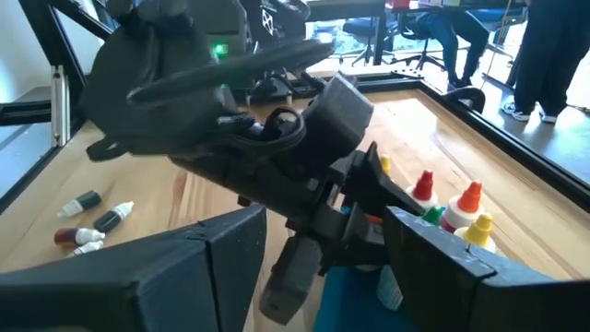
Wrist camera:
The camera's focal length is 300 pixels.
### Let me know the depth of pixel (511, 83).
A) 569 millimetres
B) 1680 millimetres
C) 2887 millimetres
D) 977 millimetres
C

### Does pixel (422, 34) sit beyond the 7000 millimetres mark from the camera?
A) No
B) Yes
A

### I want to know how far pixel (316, 132) is from the camera.
A) 108 millimetres
B) 173 millimetres
C) 68 millimetres
D) 42 millimetres
B

### How far from pixel (370, 157) is pixel (416, 196)?
A) 102 millimetres
B) 56 millimetres
B

### Checking: how far is pixel (416, 196) from my camera right now?
A) 244 millimetres
B) 66 millimetres
C) 102 millimetres
D) 157 millimetres
A

### What is the depth value of pixel (277, 169)?
A) 125 millimetres
B) 81 millimetres
C) 53 millimetres
D) 193 millimetres
D

### distance camera pixel (370, 157)
A) 225 millimetres
B) 460 millimetres
A

### Now find how far pixel (316, 132) is from pixel (233, 171).
A) 58 millimetres
B) 13 millimetres
C) 28 millimetres
D) 123 millimetres
A

